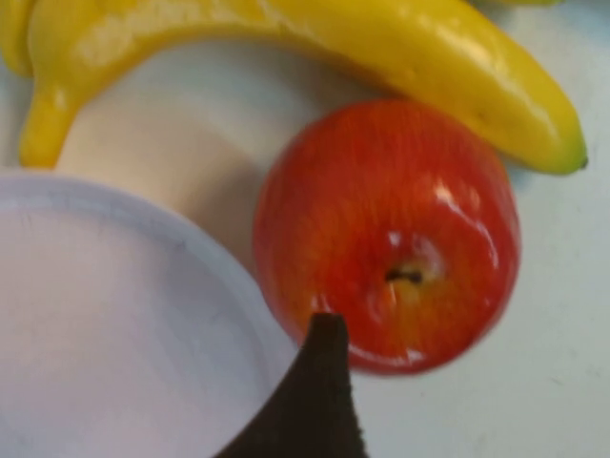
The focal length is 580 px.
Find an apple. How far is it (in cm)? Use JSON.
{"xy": [386, 219], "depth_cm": 14.8}
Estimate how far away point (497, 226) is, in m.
0.153
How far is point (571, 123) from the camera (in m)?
0.187
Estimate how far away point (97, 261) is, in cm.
21.9
